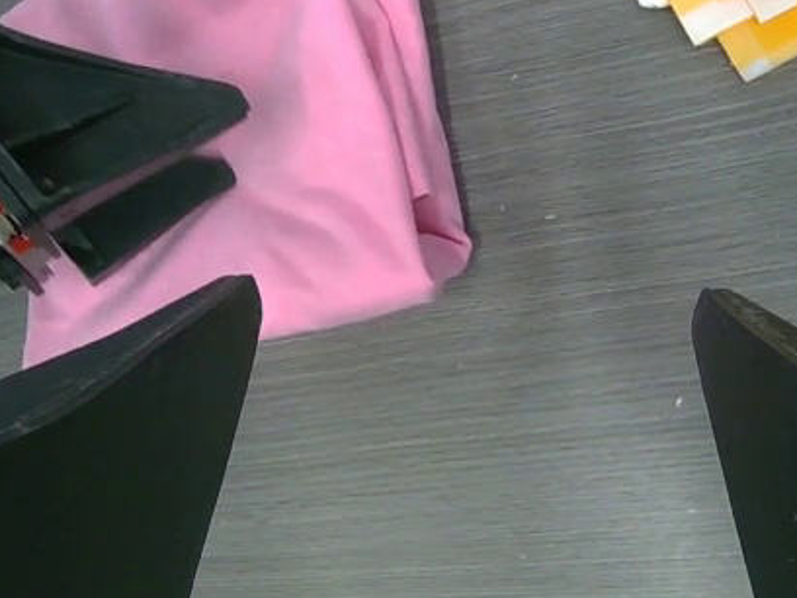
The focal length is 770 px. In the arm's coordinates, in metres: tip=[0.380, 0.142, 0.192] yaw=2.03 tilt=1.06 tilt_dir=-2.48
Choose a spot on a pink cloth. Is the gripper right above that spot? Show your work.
Pink cloth: at (284, 0)
Spot straight below the gripper: (617, 320)
Gap right in the image ≈ -0.135 m
Gap up in the image ≈ 0.137 m
Image right, in the arm's axes = (cos(yaw), sin(yaw)) = (cos(2.03), sin(2.03)) = (-0.443, 0.896)
Image up, in the arm's axes = (-sin(yaw), cos(yaw)) = (-0.896, -0.443)
Move = gap right × image right + gap up × image up = -0.135 × (-0.443, 0.896) + 0.137 × (-0.896, -0.443) = (-0.063, -0.182) m
Target = tip + move = (0.380, 0.142) + (-0.063, -0.182) = (0.317, -0.040) m
Length of the move = √((-0.063)² + (-0.182)²) = 0.193 m
Lined up (within 0.02 m)? 0.193 ≥ 0.02, so no
